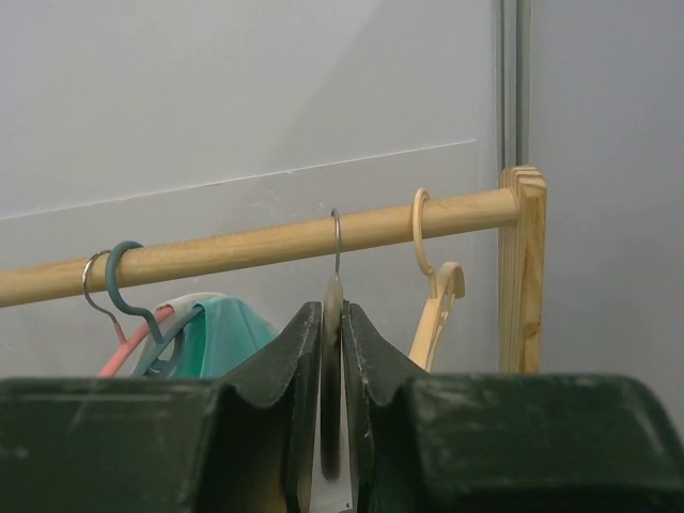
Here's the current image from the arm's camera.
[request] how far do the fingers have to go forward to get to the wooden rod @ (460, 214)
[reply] 13.8cm forward.
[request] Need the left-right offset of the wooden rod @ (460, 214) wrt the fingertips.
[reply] About 9.1cm to the right, I think.
